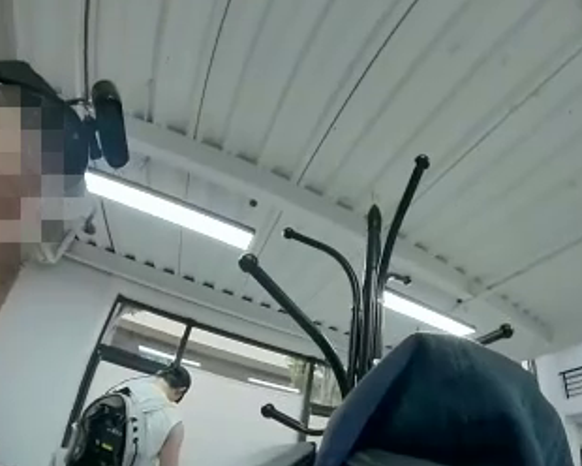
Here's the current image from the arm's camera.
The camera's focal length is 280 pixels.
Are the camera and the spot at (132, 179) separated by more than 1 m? Yes.
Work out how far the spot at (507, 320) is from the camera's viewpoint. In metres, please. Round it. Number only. 2.2
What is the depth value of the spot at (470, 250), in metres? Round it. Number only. 2.0
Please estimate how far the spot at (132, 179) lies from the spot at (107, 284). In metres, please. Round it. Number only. 1.6
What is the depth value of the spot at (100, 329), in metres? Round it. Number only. 2.8
